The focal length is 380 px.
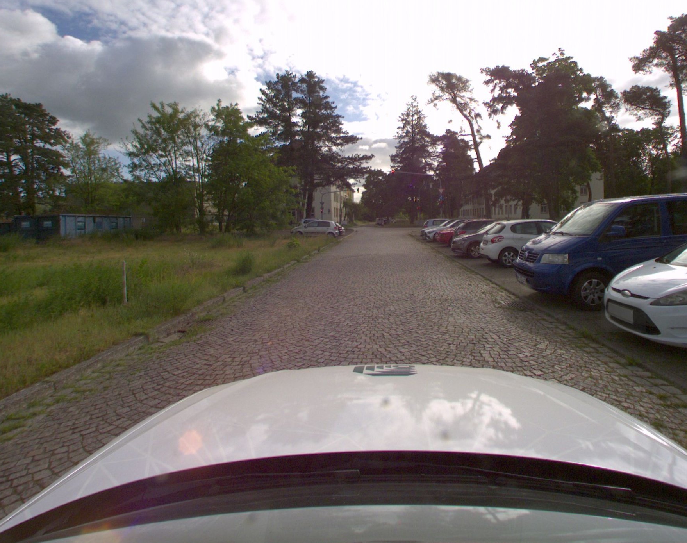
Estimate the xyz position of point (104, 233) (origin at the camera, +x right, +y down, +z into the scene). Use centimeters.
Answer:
(-1437, -244, 2441)

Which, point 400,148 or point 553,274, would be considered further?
point 400,148

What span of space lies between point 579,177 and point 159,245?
37.7 meters

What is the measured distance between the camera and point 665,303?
13.3 feet

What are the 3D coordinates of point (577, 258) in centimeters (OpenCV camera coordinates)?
(401, -22, 614)

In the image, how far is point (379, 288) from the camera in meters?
8.45

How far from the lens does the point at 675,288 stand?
13.2 feet

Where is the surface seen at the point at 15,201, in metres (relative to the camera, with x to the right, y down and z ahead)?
(-39.51, -8.67, 49.38)

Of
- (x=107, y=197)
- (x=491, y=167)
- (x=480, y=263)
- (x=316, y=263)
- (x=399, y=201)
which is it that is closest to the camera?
(x=480, y=263)

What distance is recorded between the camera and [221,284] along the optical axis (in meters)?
8.79

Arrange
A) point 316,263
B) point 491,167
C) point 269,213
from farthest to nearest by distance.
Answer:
point 491,167 > point 269,213 > point 316,263

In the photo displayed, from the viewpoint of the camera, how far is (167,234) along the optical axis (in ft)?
80.0

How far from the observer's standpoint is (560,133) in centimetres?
2863

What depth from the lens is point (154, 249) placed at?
20.1m

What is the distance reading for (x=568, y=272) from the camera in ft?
20.3

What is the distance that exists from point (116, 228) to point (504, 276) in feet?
87.4

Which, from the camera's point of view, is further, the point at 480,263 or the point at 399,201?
the point at 399,201

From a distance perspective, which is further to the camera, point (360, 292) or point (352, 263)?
point (352, 263)

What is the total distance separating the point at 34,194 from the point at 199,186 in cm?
4012

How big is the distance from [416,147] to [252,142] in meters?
44.9

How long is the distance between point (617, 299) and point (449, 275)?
18.3 ft

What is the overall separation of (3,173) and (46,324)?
200 feet

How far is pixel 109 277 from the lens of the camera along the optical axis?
7239mm
